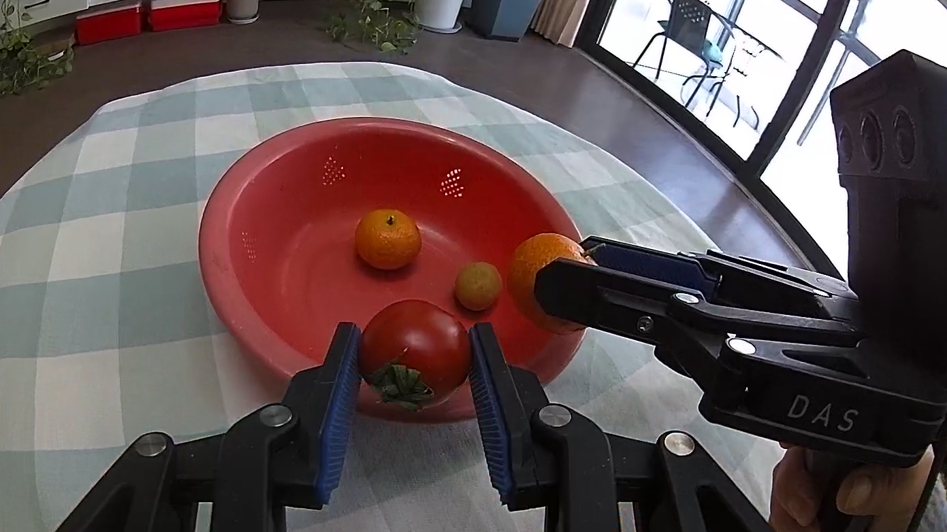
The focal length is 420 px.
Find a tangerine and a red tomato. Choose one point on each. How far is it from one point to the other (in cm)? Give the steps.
Tangerine: pixel (387, 237), depth ≈ 23.3 cm
Red tomato: pixel (413, 350), depth ≈ 10.3 cm
Difference across the image ≈ 3.0 cm
Depth difference = 23.3 - 10.3 = 13.0 cm
Total distance = sqrt(difference across the image^2 + depth difference^2) = sqrt(3.0^2 + 13.0^2) = 13.3 cm
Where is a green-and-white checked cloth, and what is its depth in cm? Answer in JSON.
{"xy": [69, 335], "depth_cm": 16.5}
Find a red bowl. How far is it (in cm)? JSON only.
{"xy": [284, 273], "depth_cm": 22.7}
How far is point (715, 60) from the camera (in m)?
1.964
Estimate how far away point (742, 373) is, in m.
0.065
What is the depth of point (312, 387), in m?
0.091
